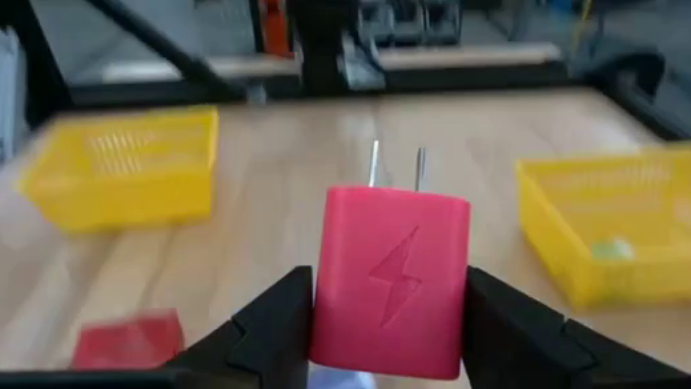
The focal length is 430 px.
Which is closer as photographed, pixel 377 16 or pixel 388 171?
pixel 388 171

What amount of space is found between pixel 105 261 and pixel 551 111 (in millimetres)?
506

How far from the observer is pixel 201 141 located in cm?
43.7

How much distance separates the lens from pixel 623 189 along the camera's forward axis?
0.347 meters

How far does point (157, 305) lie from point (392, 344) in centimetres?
25.9

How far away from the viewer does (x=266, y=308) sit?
0.257 feet

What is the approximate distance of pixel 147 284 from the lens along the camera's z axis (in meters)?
0.314

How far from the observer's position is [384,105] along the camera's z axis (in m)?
0.556

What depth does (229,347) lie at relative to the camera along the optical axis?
63 mm

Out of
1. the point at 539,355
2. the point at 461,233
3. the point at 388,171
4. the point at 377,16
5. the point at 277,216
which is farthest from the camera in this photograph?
the point at 377,16

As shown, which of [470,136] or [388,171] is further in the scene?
[470,136]

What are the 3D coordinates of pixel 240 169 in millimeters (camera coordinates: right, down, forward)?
(-108, -25, 441)

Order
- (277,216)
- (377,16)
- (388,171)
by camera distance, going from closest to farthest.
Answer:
(277,216), (388,171), (377,16)

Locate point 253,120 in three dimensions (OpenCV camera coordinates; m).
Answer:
(-0.114, -0.091, 0.533)

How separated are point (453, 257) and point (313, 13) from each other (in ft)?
1.599

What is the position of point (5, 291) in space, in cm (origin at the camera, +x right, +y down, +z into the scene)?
(-25.4, 7.2, 31.2)

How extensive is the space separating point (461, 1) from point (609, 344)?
7.365 ft

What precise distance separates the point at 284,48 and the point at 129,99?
218.0 cm

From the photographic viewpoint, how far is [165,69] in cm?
66.9

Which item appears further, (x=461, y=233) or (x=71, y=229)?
(x=71, y=229)

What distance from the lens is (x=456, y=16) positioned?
204.9 cm

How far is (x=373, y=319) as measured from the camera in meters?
0.087

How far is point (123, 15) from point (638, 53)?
0.641m
